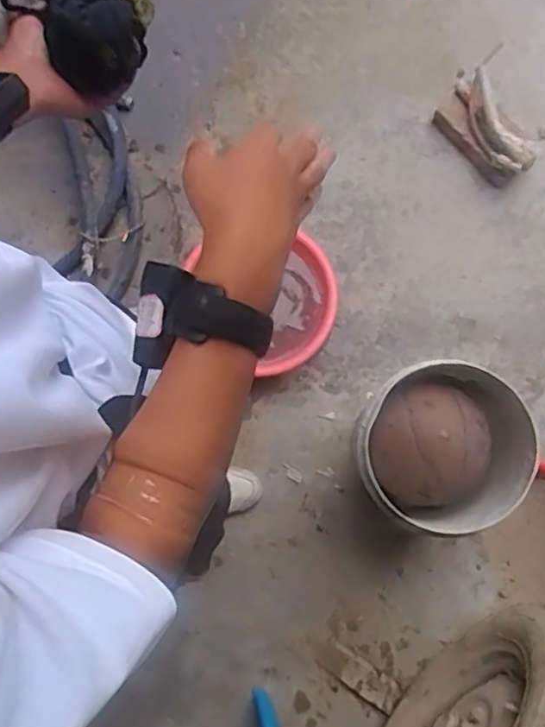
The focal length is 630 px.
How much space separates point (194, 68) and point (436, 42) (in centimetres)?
58.9

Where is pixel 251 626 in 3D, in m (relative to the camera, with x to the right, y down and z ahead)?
(-0.047, 0.585, 1.380)

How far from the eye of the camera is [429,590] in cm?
136.7

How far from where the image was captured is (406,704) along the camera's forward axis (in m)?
1.274

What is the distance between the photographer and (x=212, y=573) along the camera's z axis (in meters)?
1.404

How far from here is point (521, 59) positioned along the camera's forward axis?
147.4cm

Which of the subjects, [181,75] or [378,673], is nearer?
[378,673]

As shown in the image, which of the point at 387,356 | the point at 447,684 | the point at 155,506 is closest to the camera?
the point at 155,506

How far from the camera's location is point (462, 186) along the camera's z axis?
1.505 m

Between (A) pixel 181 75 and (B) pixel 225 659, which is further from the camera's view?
(A) pixel 181 75

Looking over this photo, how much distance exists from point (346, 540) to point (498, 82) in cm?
113.3

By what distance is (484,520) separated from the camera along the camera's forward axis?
105.3 cm

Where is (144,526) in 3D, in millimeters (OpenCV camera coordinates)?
(-72, 91, 349)

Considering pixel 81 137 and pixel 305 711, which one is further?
pixel 81 137

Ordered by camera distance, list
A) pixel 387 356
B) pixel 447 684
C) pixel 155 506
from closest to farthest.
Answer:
1. pixel 155 506
2. pixel 447 684
3. pixel 387 356

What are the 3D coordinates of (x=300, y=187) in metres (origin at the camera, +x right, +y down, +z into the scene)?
(0.020, -0.125, 0.452)

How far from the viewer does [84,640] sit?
24.0 centimetres

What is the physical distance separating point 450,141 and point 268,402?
754 mm

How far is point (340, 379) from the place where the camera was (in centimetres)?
144.1

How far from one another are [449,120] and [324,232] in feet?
1.278

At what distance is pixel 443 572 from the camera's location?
4.502ft

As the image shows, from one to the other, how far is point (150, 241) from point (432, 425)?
79.3 cm

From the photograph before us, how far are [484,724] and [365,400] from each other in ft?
2.212
